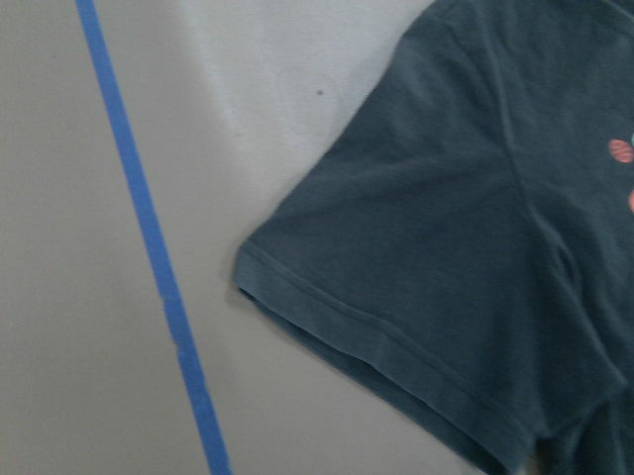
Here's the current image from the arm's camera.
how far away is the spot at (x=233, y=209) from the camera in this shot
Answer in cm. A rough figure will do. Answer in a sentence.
It's roughly 26 cm from the lens.

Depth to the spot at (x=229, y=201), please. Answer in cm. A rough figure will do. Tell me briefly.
26 cm from the camera.

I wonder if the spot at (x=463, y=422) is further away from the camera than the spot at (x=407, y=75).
Nope

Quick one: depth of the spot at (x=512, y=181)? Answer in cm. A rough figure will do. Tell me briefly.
Somewhere near 30 cm.

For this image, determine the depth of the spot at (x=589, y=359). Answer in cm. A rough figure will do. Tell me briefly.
Maybe 27 cm.

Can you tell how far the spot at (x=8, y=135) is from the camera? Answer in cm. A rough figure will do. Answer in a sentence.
The camera is 25 cm from the spot at (x=8, y=135).

